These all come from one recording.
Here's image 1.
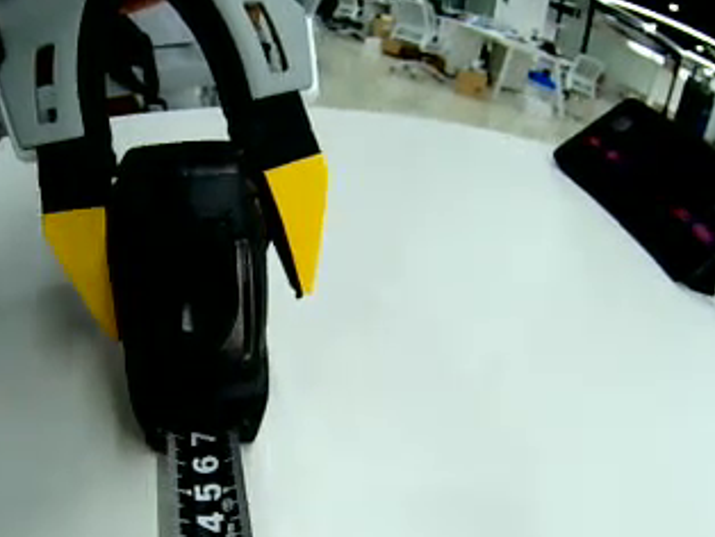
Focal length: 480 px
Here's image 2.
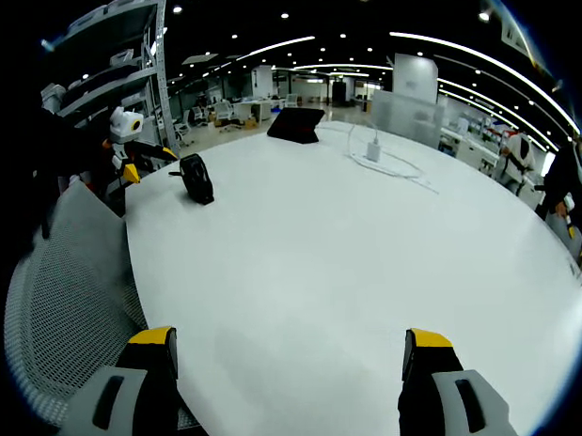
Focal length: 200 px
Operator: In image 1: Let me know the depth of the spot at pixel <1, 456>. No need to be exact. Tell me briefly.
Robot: About 0.13 m.
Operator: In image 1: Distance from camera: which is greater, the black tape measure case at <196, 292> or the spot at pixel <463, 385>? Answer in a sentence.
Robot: The spot at pixel <463, 385> is the more distant one.
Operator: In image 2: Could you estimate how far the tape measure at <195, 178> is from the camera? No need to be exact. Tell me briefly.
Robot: Looks like 0.34 m.
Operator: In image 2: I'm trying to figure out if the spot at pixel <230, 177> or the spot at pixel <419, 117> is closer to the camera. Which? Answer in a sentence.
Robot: The spot at pixel <230, 177> is in front.
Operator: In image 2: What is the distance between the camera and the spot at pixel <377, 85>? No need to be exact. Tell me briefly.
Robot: 4.39 m.
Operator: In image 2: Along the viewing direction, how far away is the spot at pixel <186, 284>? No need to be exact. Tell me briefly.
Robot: 0.21 m.
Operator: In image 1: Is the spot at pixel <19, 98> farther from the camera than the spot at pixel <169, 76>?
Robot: no
